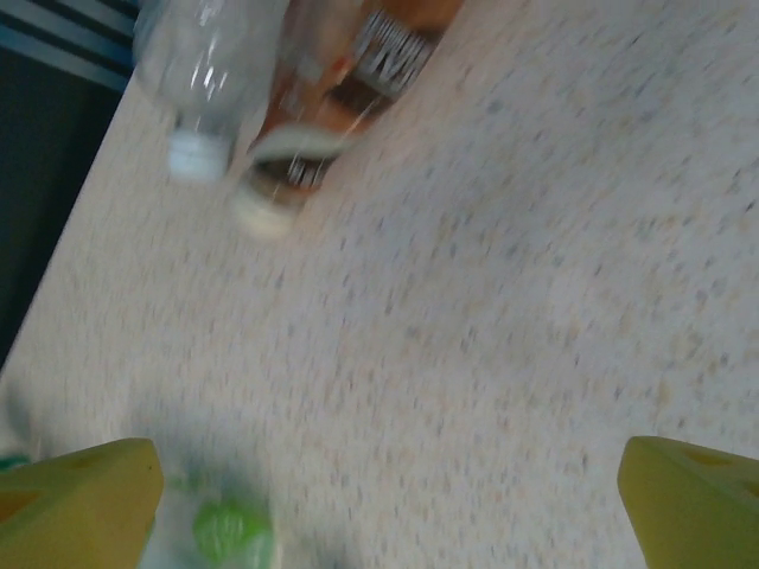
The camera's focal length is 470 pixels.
Query: In a swap of the green cap at <231, 526> and the orange-labelled bottle at <357, 83>, is the orange-labelled bottle at <357, 83>'s trip across the image toward the left or right?
Result: left
Query: After turning the printed photo 180 degrees, which side of the green cap at <231, 526> is the orange-labelled bottle at <357, 83> on, left or right?
Result: left
Query: Someone ordered these by distance from the lens, farthest first: the orange-labelled bottle at <357, 83>, then the green cap at <231, 526>. Is that wrong or correct?
Result: wrong
Query: A horizontal line sweeps up the photo from the bottom edge. Which of the green cap at <231, 526> or the orange-labelled bottle at <357, 83> does it touch first?
Result: the green cap
